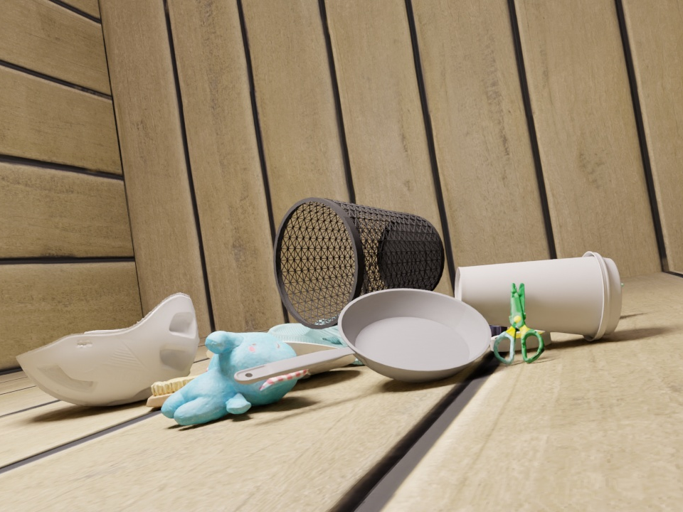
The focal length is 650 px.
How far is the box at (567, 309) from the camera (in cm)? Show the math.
Edges: (512, 281), (620, 281)
Actual size parallel to the image plane ≈ 20.0 cm
Apparent size = 620 - 512 = 108 px
Depth = focal length · actual size / apparent size = 650 · 20.0 / 108 = 120.4 cm
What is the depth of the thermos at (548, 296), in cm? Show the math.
Edges: (454, 296), (621, 296)
Actual size parallel to the image plane ≈ 24.7 cm
Apparent size = 621 - 454 = 167 px
Depth = focal length · actual size / apparent size = 650 · 24.7 / 167 = 96.1 cm
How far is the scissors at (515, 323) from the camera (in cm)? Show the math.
Edges: (524, 283), (499, 361)
Actual size parallel to the image plane ≈ 11.0 cm
Apparent size = √((524 - 499)² + (361 - 283)²) = 82 px
Depth = focal length · actual size / apparent size = 650 · 11.0 / 82 = 87.2 cm
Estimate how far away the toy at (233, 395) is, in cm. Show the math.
Edges: (161, 411), (299, 377)
Actual size parallel to the image plane ≈ 17.8 cm
Apparent size = √((299 - 161)² + (411 - 377)²) = 142 px
Depth = focal length · actual size / apparent size = 650 · 17.8 / 142 = 81.5 cm
